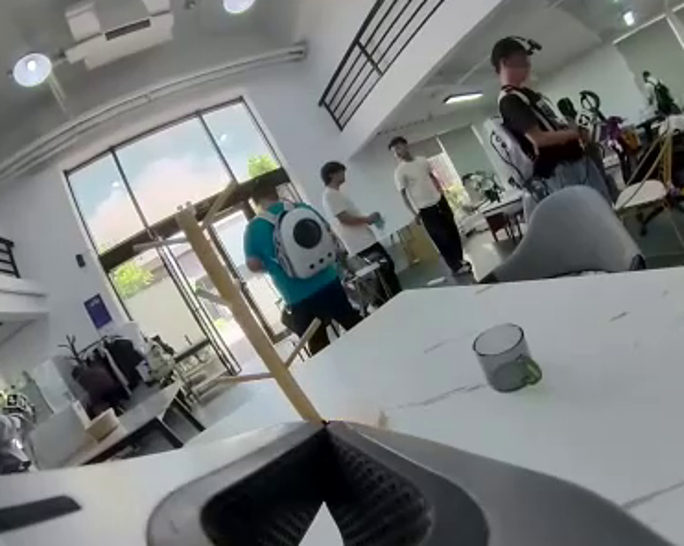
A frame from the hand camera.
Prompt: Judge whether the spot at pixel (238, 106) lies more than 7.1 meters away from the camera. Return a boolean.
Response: false

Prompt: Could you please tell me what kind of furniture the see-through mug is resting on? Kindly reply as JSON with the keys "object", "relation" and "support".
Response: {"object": "see-through mug", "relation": "on", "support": "white table"}

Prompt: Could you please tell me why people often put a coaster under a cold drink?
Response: To protect the surface from moisture.

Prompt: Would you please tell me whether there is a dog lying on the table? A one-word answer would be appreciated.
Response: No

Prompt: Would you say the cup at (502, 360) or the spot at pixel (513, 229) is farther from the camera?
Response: spot at pixel (513, 229)

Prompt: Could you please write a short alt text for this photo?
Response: A tilted view of a bright, high-ceilinged workspace with several people standing beyond a white table.

